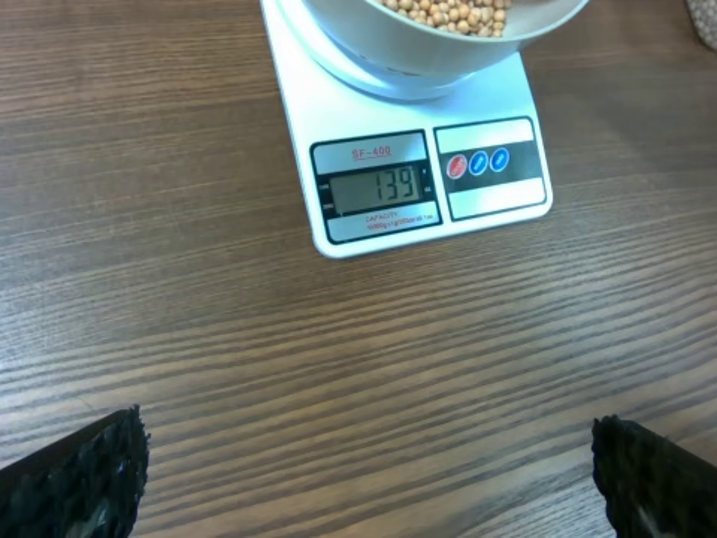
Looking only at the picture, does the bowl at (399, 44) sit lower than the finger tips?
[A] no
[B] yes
[A] no
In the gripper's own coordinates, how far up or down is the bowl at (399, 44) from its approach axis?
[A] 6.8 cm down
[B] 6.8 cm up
[B] 6.8 cm up
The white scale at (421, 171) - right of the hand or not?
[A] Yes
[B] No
[A] Yes
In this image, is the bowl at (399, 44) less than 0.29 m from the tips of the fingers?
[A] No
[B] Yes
[B] Yes
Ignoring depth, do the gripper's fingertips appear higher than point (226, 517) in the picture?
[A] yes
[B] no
[A] yes
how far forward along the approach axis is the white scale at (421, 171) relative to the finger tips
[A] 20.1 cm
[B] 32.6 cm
[A] 20.1 cm
